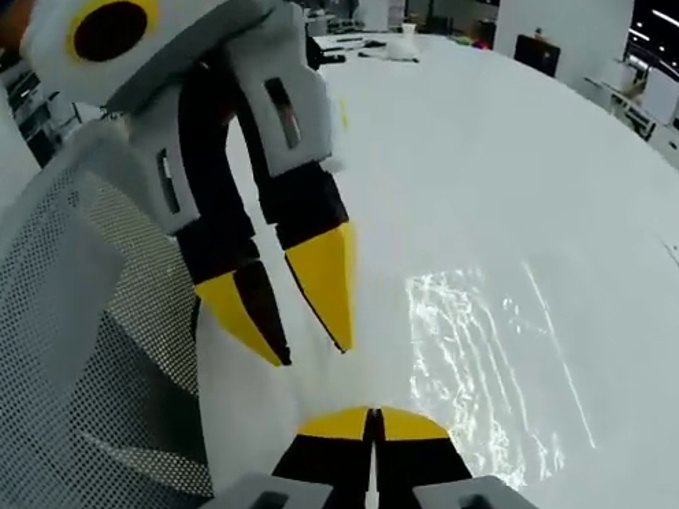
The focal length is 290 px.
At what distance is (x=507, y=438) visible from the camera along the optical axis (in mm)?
130

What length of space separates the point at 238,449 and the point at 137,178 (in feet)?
0.519

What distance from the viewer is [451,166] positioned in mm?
306

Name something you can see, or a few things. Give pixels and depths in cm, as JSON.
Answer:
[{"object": "bag", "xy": [486, 355], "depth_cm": 16.8}]

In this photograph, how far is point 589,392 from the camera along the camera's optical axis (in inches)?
5.27

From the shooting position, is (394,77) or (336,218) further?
(394,77)

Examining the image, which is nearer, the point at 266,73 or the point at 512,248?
the point at 266,73

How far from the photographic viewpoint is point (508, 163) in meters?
0.313

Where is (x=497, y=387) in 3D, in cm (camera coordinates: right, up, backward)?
(10.1, -8.7, -15.2)

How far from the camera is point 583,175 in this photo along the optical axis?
30.2cm

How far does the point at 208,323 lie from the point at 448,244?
20.4 cm

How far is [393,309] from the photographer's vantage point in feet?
0.646

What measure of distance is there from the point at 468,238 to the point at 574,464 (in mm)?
207

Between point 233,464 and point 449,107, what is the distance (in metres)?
0.547

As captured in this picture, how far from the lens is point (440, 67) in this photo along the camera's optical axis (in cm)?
63.6

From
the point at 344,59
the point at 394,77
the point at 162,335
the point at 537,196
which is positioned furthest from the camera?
the point at 344,59

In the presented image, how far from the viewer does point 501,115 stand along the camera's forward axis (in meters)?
0.418

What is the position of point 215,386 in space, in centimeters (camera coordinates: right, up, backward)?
(-8.6, -8.7, -16.8)
